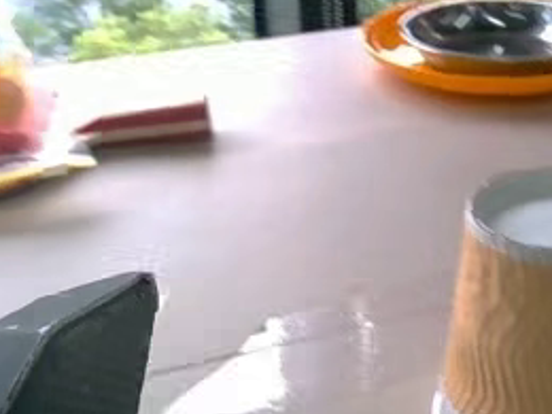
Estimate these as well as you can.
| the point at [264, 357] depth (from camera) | 35 centimetres. |
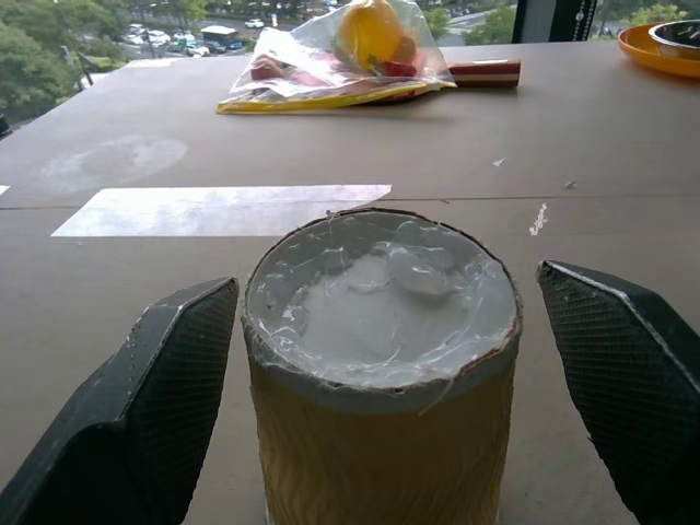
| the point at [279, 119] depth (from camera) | 43 centimetres. |
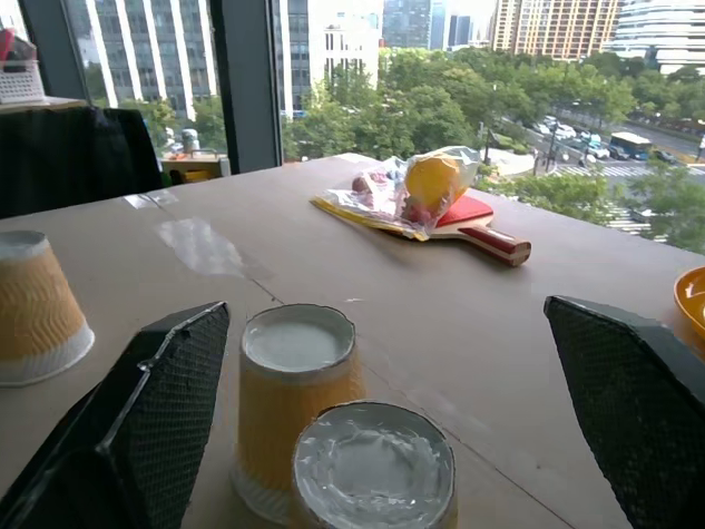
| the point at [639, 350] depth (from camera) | 7 centimetres. |
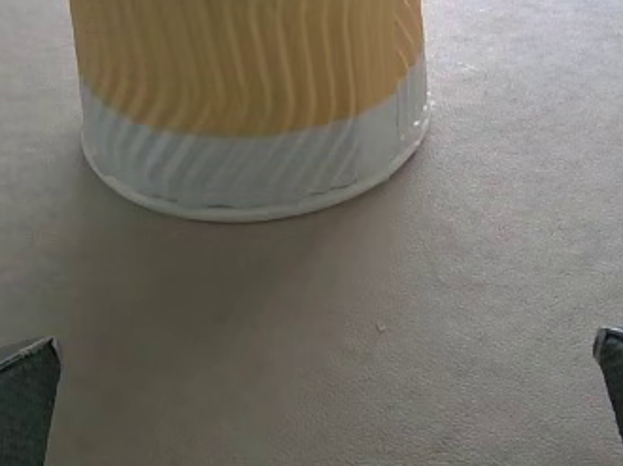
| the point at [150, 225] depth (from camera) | 15 centimetres. |
